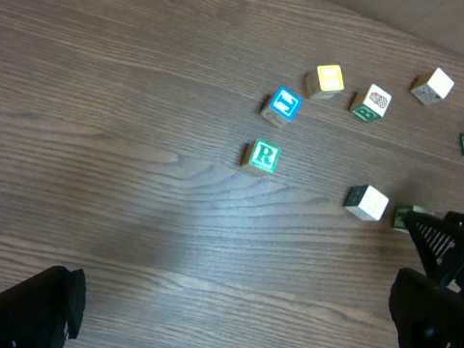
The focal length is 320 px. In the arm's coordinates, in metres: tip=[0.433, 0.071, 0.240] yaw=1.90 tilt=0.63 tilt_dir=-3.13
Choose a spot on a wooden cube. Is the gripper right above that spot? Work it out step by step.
Wooden cube: at (372, 101)
Where the gripper would land: (170, 238)
Offset right in the picture ≈ 0.230 m
Offset up in the picture ≈ 0.160 m
Picture right, in the arm's axes = (cos(yaw), sin(yaw)) = (cos(1.90), sin(1.90)) = (-0.323, 0.946)
Picture up, in the arm's axes = (-sin(yaw), cos(yaw)) = (-0.946, -0.323)
Move = offset right · picture right + offset up · picture up = 0.230 · (-0.323, 0.946) + 0.160 · (-0.946, -0.323) = (-0.226, 0.166) m
New position = tip + move = (0.433, 0.071) + (-0.226, 0.166) = (0.207, 0.237) m
Distance to move = √((-0.226)² + 0.166²) = 0.280 m
Lined up (within 0.02 m)? 0.280 ≥ 0.02, so no
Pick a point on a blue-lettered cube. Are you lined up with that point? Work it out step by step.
Blue-lettered cube: at (284, 104)
Where the gripper would land: (170, 238)
Offset right in the picture ≈ 0.117 m
Offset up in the picture ≈ 0.145 m
Picture right, in the arm's axes = (cos(yaw), sin(yaw)) = (cos(1.90), sin(1.90)) = (-0.323, 0.946)
Picture up, in the arm's axes = (-sin(yaw), cos(yaw)) = (-0.946, -0.323)
Move = offset right · picture right + offset up · picture up = 0.117 · (-0.323, 0.946) + 0.145 · (-0.946, -0.323) = (-0.175, 0.064) m
New position = tip + move = (0.433, 0.071) + (-0.175, 0.064) = (0.258, 0.135) m
Distance to move = √((-0.175)² + 0.064²) = 0.186 m
Lined up (within 0.02 m)? 0.186 ≥ 0.02, so no
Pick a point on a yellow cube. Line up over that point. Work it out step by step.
Yellow cube: at (325, 78)
Where the gripper would land: (170, 238)
Offset right in the picture ≈ 0.168 m
Offset up in the picture ≈ 0.180 m
Picture right, in the arm's axes = (cos(yaw), sin(yaw)) = (cos(1.90), sin(1.90)) = (-0.323, 0.946)
Picture up, in the arm's axes = (-sin(yaw), cos(yaw)) = (-0.946, -0.323)
Move = offset right · picture right + offset up · picture up = 0.168 · (-0.323, 0.946) + 0.180 · (-0.946, -0.323) = (-0.225, 0.101) m
New position = tip + move = (0.433, 0.071) + (-0.225, 0.101) = (0.208, 0.172) m
Distance to move = √((-0.225)² + 0.101²) = 0.247 m
Already lined up (within 0.02 m)? 0.247 ≥ 0.02, so no
